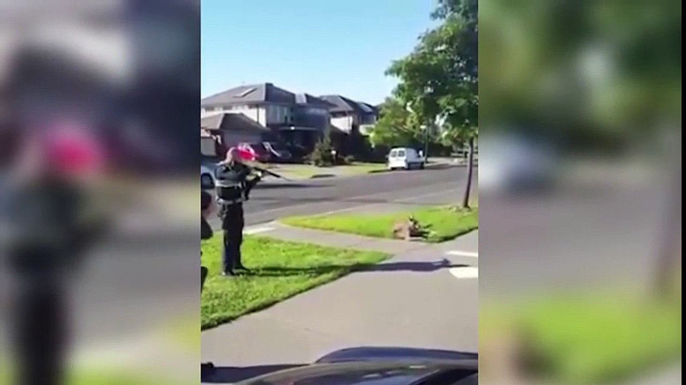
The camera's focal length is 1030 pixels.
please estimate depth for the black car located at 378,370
4.7 metres

